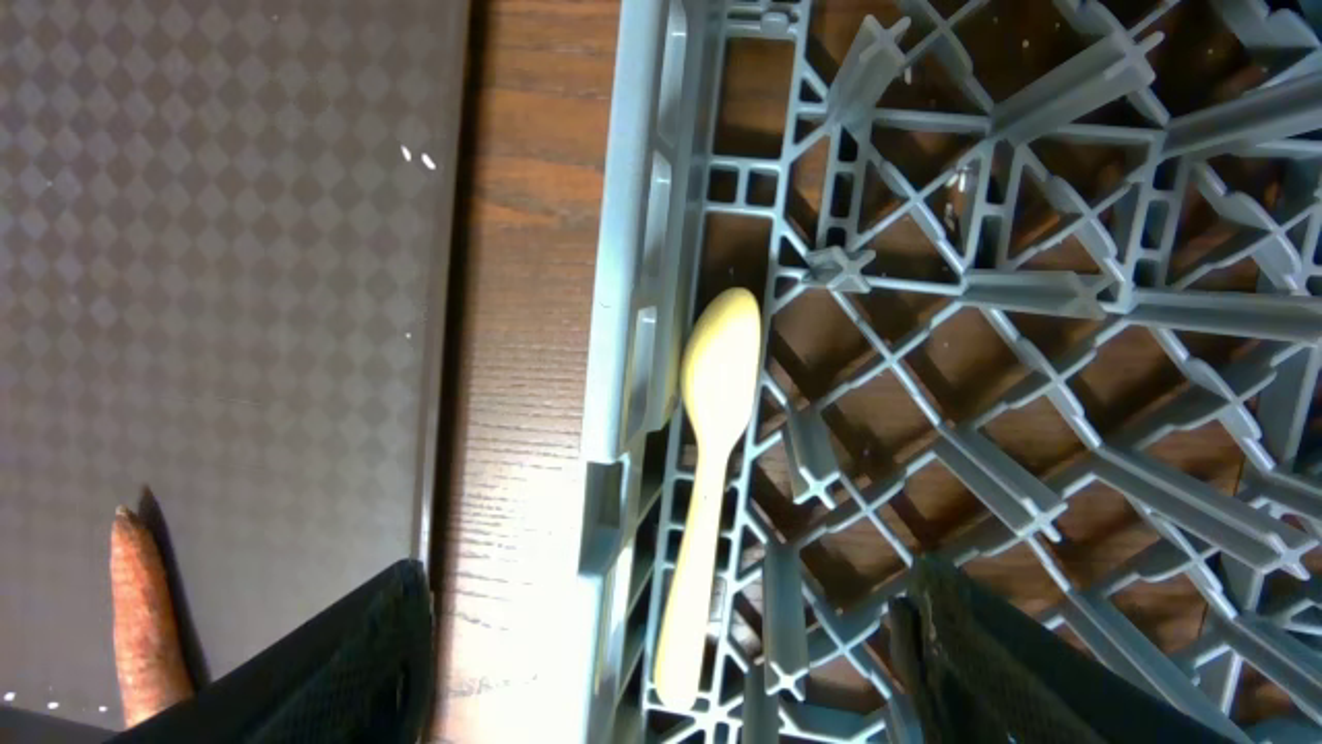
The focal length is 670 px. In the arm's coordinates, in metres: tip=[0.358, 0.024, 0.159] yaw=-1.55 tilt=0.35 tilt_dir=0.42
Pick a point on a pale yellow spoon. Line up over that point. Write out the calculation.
Pale yellow spoon: at (724, 352)
Going straight down, the gripper lands at: (712, 432)
Gap right in the image ≈ 0.004 m
Gap up in the image ≈ 0.027 m
Image right, in the arm's axes = (cos(yaw), sin(yaw)) = (cos(-1.55), sin(-1.55)) = (0.021, -1.000)
Image up, in the arm's axes = (-sin(yaw), cos(yaw)) = (1.000, 0.021)
Move = gap right × image right + gap up × image up = 0.004 × (0.021, -1.000) + 0.027 × (1.000, 0.021) = (0.027, -0.003) m
Target = tip + move = (0.358, 0.024) + (0.027, -0.003) = (0.385, 0.021) m
Distance to move = √(0.027² + (-0.003)²) = 0.027 m
Lined up before moving (within 0.02 m)? 0.027 ≥ 0.02, so no
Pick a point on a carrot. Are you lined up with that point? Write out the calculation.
Carrot: at (153, 683)
Going straight down, the gripper lands at: (712, 432)
Gap right in the image ≈ -0.251 m
Gap up in the image ≈ -0.128 m
Image right, in the arm's axes = (cos(yaw), sin(yaw)) = (cos(-1.55), sin(-1.55)) = (0.021, -1.000)
Image up, in the arm's axes = (-sin(yaw), cos(yaw)) = (1.000, 0.021)
Move = gap right × image right + gap up × image up = -0.251 × (0.021, -1.000) + (-0.128) × (1.000, 0.021) = (-0.133, 0.248) m
Target = tip + move = (0.358, 0.024) + (-0.133, 0.248) = (0.225, 0.272) m
Distance to move = √((-0.133)² + 0.248²) = 0.281 m
Lined up (within 0.02 m)? 0.281 ≥ 0.02, so no
